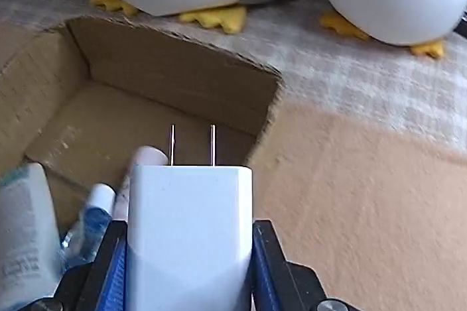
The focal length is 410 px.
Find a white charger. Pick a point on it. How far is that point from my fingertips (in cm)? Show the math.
Where the fingertips would meet: pixel (192, 239), depth ≈ 12.9 cm
White charger: pixel (192, 215), depth ≈ 10.9 cm
Forward = object depth − fingertip depth = 10.9 − 12.9 = -2.0 cm
Right of the fingertips ≈ 0.0 cm
Down from the fingertips ≈ -1.3 cm
Distance = √(forward² + right² + down²) = √((-2.0)² + 0.0² + (-1.3)²) = 2.4 cm
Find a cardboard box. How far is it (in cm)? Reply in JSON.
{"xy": [88, 92], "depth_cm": 29.8}
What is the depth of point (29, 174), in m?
0.242
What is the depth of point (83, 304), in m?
0.079
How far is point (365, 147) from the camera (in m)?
0.245
